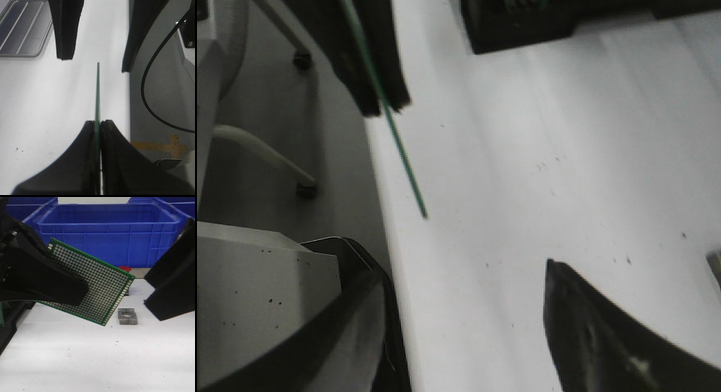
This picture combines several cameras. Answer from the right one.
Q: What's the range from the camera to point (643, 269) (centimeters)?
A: ~28.6 cm
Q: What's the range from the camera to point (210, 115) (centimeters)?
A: ~41.2 cm
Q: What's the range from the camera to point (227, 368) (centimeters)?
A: ~48.7 cm
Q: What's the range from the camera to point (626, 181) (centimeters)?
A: ~31.4 cm
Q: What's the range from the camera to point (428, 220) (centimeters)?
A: ~29.6 cm
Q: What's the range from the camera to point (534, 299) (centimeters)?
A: ~27.4 cm
